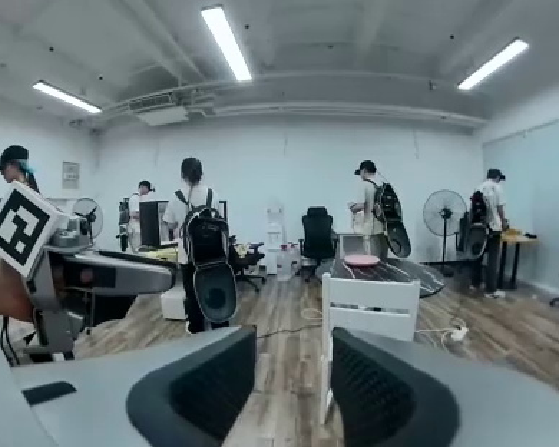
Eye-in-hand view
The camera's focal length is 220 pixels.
quick q: the pink dish @ (361, 260) under 2.8 feet from the cam? True or false? Don't guess: give absent if it isn't shown. false
Where along the depth axis is the floor fan @ (446, 209), counting from the camera? In feet, please. Roughly is fine. Don't guess: give absent if it isn't shown. about 10 feet
